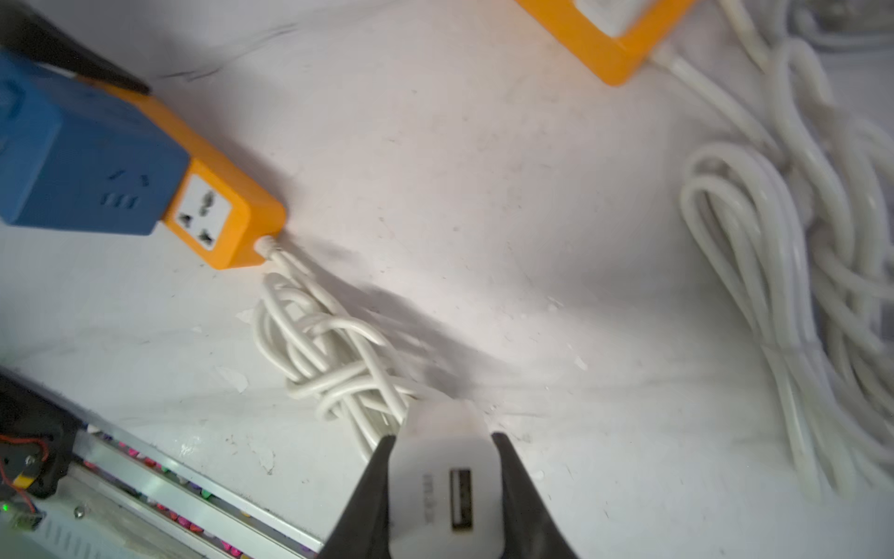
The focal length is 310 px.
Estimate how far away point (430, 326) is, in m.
0.207
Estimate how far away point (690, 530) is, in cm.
18.6
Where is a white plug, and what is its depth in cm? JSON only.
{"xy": [445, 472], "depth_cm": 7.0}
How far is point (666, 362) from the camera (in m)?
0.184
